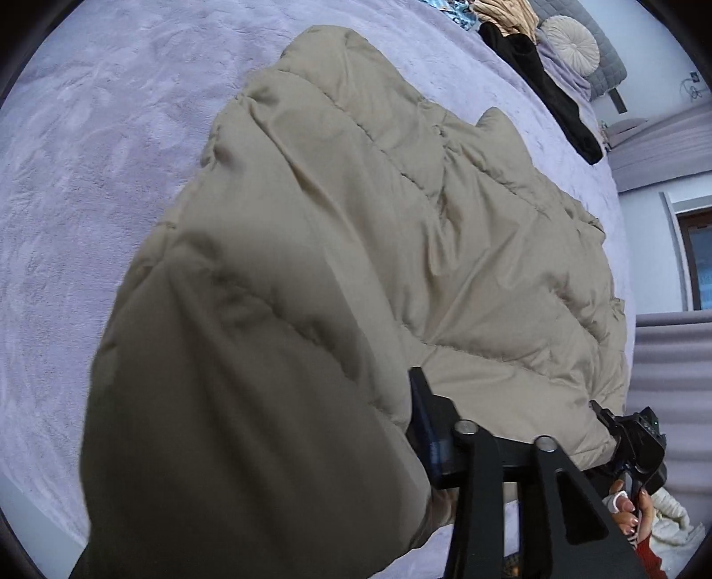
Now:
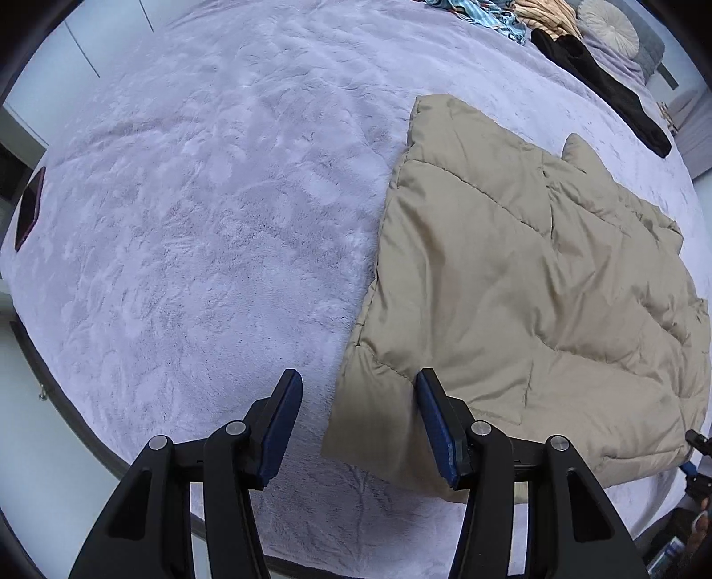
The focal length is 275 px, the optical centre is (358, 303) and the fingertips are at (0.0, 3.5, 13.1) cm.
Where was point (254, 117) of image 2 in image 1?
[137, 60]
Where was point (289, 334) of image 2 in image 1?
[95, 306]
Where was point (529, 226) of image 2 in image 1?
[412, 180]
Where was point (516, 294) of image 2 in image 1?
[382, 262]
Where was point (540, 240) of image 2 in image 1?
[423, 201]
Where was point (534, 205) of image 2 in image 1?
[422, 160]
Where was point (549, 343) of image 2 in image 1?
[420, 335]
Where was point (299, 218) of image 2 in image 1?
[130, 165]
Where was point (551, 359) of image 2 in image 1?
[423, 355]
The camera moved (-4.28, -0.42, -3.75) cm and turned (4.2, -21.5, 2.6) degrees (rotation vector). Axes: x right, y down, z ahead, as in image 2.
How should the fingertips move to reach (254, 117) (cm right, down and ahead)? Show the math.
Match in image 1: (137, 60)
Lens distortion: too large to triangulate
Depth ≈ 20.5 cm
Right of the camera ≈ -9.9 cm
Down from the camera ≈ -17.8 cm
Offset = (right, down, depth) - fingertips = (-9.9, -17.8, 20.5) - (0.0, 3.5, 13.1) = (-9.9, -21.3, 7.4) cm
Would closing now pinch that exact spot? no
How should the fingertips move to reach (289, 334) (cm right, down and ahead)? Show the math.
Match in image 1: (95, 306)
Lens distortion: too large to triangulate
Depth ≈ 16.0 cm
Right of the camera = (x - centre x) * depth / focal length = (289 - 358) * 16.0 / 275 = -4.0 cm
Down from the camera = (y - centre y) * depth / focal length = (334 - 303) * 16.0 / 275 = 1.8 cm
Offset = (right, down, depth) - fingertips = (-4.0, 1.8, 16.0) - (0.0, 3.5, 13.1) = (-4.0, -1.7, 2.9) cm
Would closing now pinch that exact spot? no
